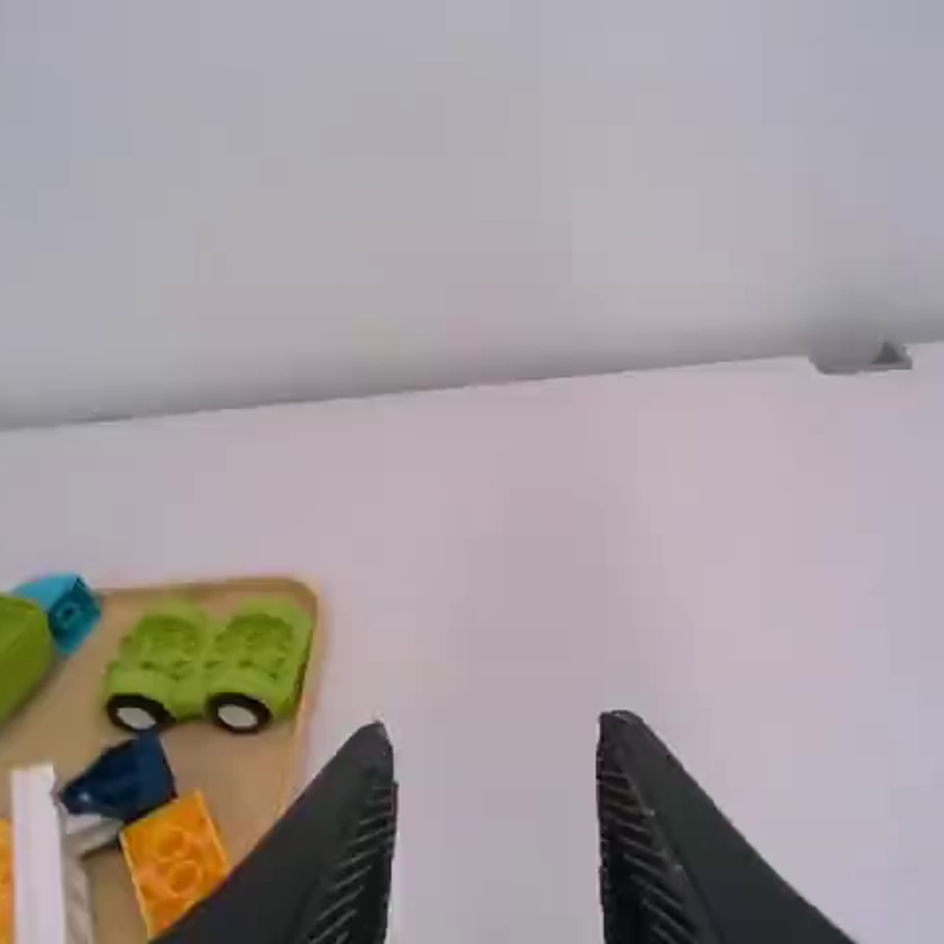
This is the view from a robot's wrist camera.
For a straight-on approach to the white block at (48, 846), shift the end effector 16.1cm to the left and 16.6cm down.
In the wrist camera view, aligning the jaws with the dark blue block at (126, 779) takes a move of 14.7cm to the left and 16.8cm down.
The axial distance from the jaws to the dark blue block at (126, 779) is 15.0cm.
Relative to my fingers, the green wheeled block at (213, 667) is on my left.
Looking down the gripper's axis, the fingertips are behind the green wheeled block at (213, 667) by 21.1cm.
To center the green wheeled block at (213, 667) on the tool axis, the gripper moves 13.1cm to the left and 16.3cm down.
